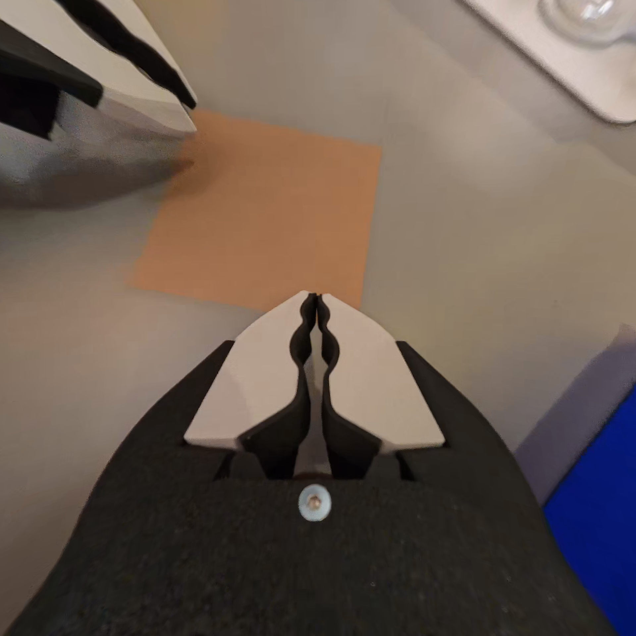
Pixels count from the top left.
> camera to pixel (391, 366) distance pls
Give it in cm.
8.4 centimetres
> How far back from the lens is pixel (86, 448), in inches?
6.1 inches
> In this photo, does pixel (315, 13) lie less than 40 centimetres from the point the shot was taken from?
yes
